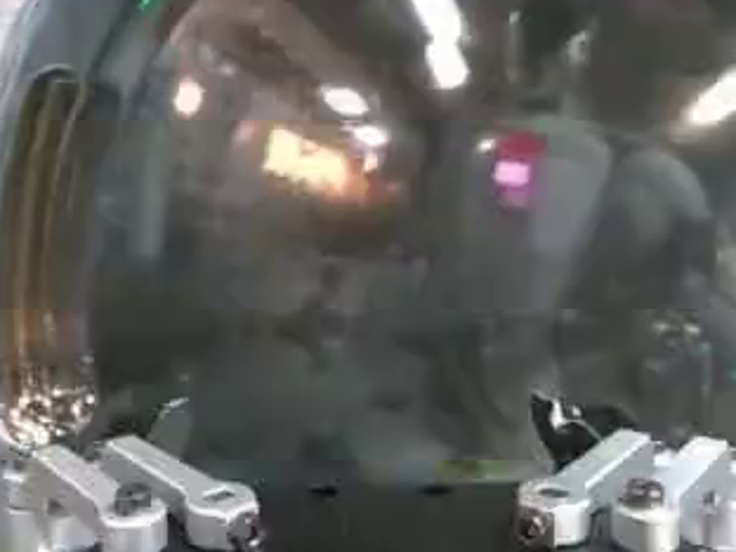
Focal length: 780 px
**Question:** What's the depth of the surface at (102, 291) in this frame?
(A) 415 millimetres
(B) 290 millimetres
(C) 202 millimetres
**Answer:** (A) 415 millimetres

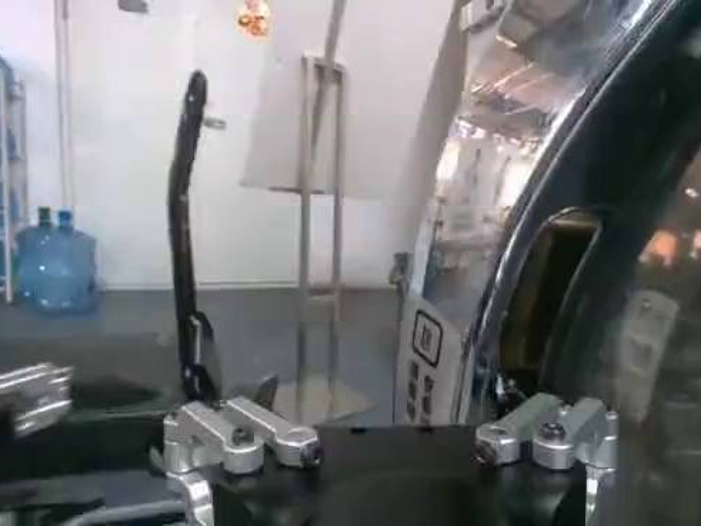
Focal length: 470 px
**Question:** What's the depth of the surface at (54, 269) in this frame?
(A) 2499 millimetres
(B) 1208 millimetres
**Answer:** (A) 2499 millimetres

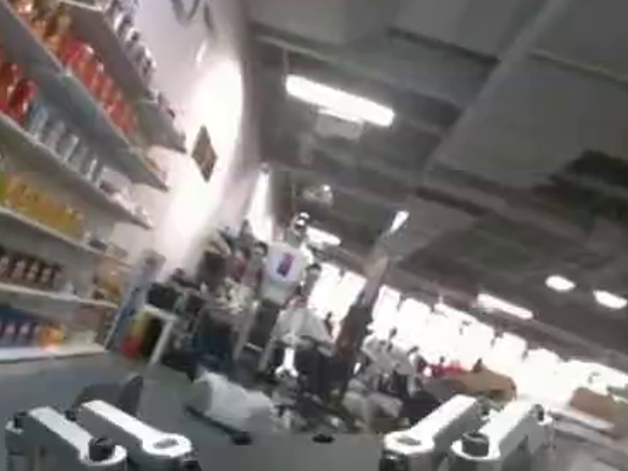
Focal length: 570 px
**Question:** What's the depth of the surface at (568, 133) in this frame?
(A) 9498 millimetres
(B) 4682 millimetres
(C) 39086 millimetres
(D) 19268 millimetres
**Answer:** (B) 4682 millimetres

